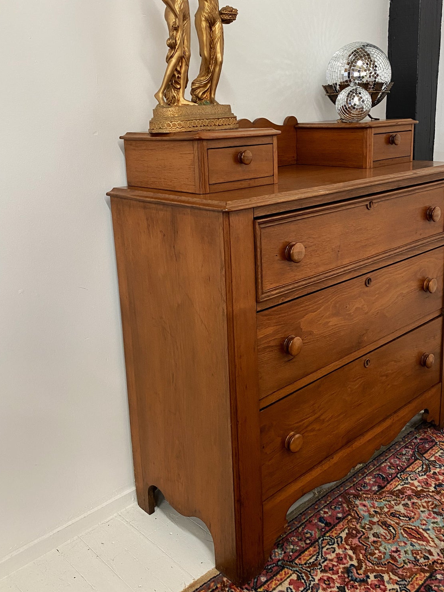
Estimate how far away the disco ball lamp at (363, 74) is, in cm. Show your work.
Edge pixels: (322, 85), (392, 85)
Physical span ≈ 24.7 cm
Span in pixels = 392 - 322 = 70 px
Focal length ≈ 570 px
Distance = focal length × physical span / span in pixels = 570 × 24.7 / 70 = 201.1 cm
